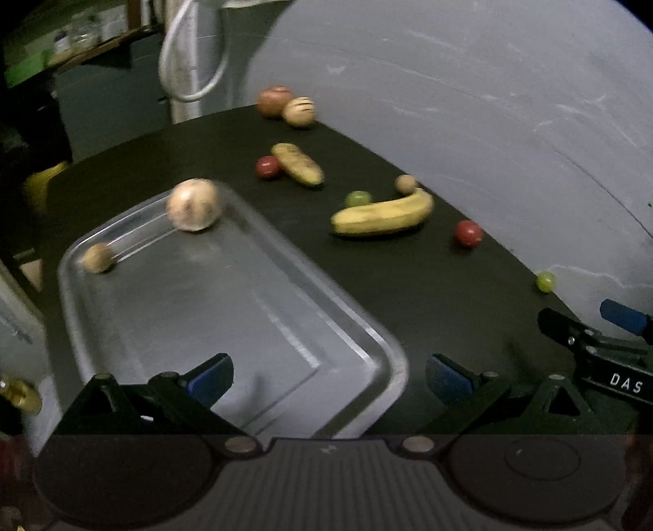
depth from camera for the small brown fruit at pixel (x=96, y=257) about 21.6 centimeters
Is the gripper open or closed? Open
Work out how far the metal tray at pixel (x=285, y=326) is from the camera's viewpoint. about 22.9 centimeters
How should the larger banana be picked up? Gently, across its middle
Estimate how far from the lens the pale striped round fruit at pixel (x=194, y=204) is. about 24.9 centimeters
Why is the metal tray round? The metal tray is actually rectangular with rounded corners.
